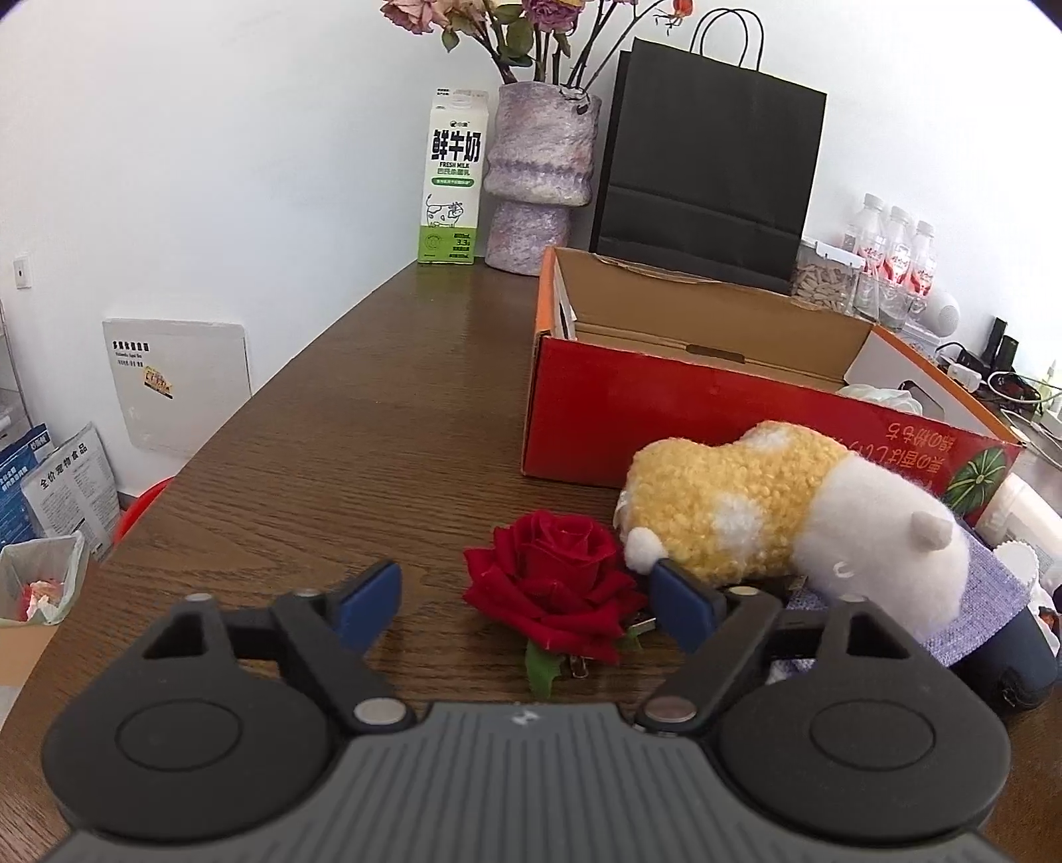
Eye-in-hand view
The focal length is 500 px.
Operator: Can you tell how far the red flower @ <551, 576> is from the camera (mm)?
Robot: about 141 mm
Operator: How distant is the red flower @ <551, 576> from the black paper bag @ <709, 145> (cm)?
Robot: about 56.5 cm
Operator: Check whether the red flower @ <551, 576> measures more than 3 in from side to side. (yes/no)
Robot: no
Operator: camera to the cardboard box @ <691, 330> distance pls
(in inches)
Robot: about 16.5 in
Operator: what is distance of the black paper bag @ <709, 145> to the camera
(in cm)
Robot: about 48.5 cm
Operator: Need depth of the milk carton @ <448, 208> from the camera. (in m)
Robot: about 0.563 m
